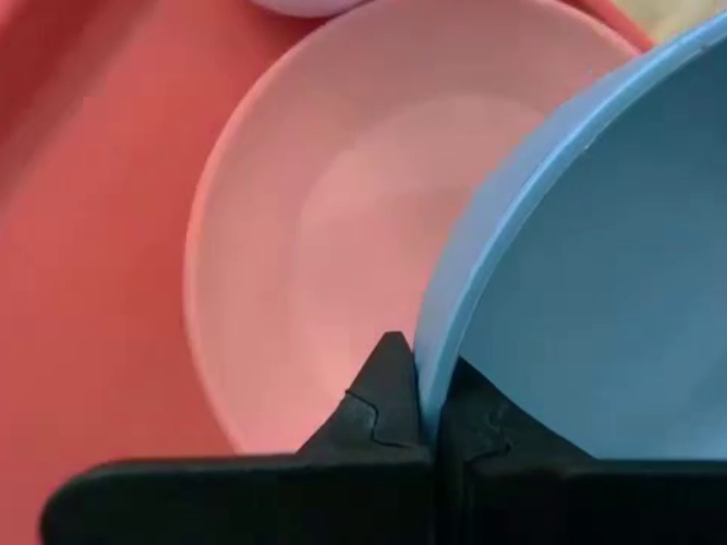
Between the spot at (556, 315) and the round pink plate at (329, 227), which is at greater depth?
round pink plate at (329, 227)

In terms of distance from the camera, by what margin does the spot at (679, 398) exceed the spot at (642, 82), in cm? Leave out the unit.
5.9

Measure the round pink plate at (329, 227) to the spot at (679, 398), straight line. Measure in cm. Leave out the unit.
14.8

Work out how far the spot at (276, 282) is from the camera's viewpoint. Measure in cm. Leave out the unit.
21.8

Based on this photo, what's the distance between the spot at (556, 315) and the spot at (642, 82), in cm? Leave out the unit.
5.9

Say how far the spot at (512, 130) is from the spot at (144, 359). Measure in cm. Leave out the unit.
19.9

Camera distance of the spot at (317, 283), in cm? Leave out the unit.
22.3

Camera distance of the spot at (512, 130), in cm? Leave out the unit.
23.5

